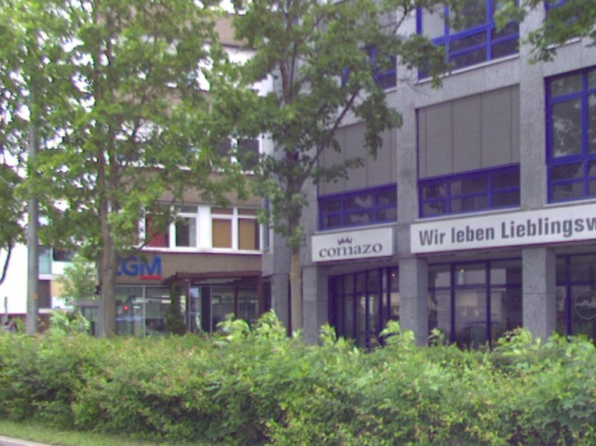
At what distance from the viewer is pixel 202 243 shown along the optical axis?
33.2m

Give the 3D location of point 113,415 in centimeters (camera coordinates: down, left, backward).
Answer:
(227, 219, -955)

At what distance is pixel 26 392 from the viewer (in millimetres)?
11756

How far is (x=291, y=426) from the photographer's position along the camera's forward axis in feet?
23.9

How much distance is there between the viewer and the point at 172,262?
107 feet

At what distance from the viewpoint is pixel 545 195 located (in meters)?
16.6

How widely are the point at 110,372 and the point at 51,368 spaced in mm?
1632

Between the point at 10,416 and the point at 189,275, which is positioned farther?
the point at 189,275

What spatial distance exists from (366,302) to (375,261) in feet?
15.6

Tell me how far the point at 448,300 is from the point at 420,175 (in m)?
8.13

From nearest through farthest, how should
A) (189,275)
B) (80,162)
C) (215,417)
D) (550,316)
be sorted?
(215,417)
(550,316)
(80,162)
(189,275)

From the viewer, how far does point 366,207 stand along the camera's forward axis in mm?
21214

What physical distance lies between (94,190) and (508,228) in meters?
15.2

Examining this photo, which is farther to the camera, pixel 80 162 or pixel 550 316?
pixel 80 162

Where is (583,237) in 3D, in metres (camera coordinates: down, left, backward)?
(0.27, -5.96, -15.64)

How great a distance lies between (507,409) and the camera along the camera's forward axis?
5.65m

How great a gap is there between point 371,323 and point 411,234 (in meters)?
6.43

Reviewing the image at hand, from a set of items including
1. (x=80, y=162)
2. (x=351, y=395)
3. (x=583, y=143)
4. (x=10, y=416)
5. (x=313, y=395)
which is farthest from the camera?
(x=80, y=162)

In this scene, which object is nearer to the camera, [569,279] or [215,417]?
[215,417]

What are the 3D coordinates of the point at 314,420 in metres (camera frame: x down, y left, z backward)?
(1.86, -0.16, -7.44)

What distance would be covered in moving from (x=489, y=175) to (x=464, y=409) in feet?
41.5

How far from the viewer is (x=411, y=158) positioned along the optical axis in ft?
64.5

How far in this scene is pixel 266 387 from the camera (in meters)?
7.75
